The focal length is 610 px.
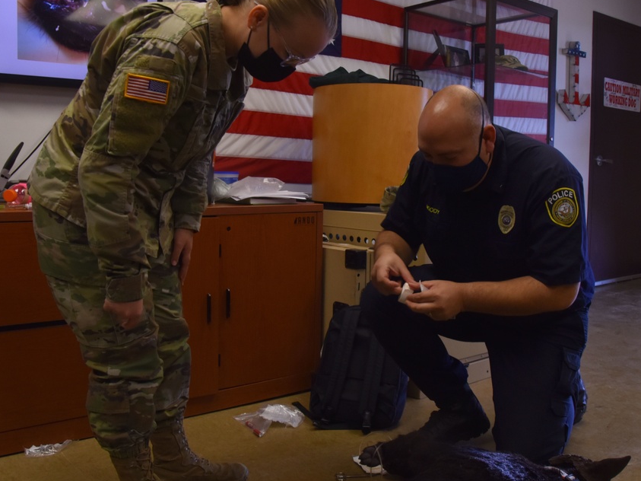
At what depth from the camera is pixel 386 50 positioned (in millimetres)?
3136

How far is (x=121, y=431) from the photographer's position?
120cm

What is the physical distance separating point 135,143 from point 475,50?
2529 millimetres

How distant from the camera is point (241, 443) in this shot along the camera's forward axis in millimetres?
1801

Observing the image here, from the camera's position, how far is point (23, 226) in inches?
65.4

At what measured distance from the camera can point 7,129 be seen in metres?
2.00

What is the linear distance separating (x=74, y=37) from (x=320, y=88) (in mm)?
938

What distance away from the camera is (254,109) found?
2.61 metres

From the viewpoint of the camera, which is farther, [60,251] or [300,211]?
[300,211]

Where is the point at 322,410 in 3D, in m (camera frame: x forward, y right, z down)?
(1.93, 0.01, 0.54)

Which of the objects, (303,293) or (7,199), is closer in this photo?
(7,199)

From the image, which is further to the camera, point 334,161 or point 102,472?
point 334,161

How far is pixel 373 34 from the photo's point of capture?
120 inches

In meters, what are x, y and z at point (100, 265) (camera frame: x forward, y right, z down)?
(1.10, -0.40, 0.04)

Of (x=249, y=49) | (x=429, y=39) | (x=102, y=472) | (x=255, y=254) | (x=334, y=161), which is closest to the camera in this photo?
(x=249, y=49)

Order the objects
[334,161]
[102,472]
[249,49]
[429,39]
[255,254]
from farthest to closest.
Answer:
[429,39], [334,161], [255,254], [102,472], [249,49]

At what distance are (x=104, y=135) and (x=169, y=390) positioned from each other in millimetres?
636

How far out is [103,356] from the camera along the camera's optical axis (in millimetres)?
1208

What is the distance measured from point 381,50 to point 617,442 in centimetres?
212

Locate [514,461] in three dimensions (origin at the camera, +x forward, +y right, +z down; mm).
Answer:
(1081, 346, 394)

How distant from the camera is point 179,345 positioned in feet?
4.67

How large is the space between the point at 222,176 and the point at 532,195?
4.12 ft

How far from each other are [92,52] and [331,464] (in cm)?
119
